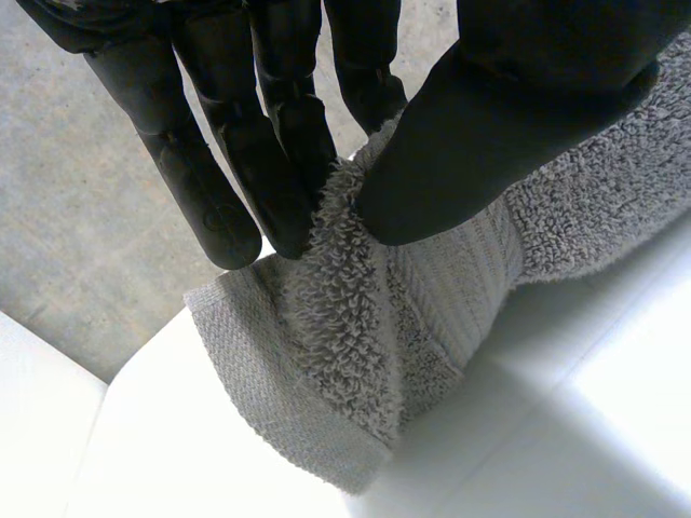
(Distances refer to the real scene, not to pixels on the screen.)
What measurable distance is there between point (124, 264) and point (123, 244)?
0.030 m

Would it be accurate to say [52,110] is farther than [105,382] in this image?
No

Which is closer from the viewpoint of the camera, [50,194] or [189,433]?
[189,433]

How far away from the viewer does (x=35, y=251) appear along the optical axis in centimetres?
56.4

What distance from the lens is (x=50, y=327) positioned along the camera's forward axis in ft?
1.946

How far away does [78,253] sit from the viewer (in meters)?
0.583

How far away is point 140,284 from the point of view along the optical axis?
0.621 meters

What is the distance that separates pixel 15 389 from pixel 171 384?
18.1 centimetres

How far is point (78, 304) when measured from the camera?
1.965ft

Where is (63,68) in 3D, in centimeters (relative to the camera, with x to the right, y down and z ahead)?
(-35.6, -24.4, 52.7)

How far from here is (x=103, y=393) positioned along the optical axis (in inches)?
23.36

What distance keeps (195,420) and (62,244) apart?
1.202 feet

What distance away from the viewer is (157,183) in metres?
0.596

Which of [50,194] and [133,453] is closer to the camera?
[133,453]

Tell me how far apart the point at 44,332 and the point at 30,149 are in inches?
9.89

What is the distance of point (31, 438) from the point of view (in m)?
0.437

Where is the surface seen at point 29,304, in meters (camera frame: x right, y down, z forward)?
(-0.436, 0.058, 0.578)

